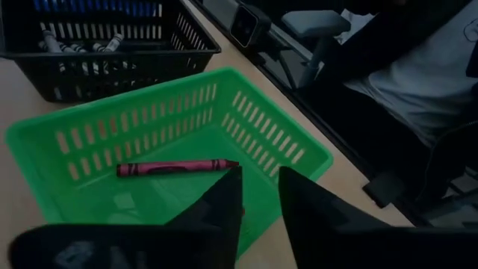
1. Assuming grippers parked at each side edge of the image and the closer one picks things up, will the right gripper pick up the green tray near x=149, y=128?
No.
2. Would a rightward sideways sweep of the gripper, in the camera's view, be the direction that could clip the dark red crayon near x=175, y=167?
No.
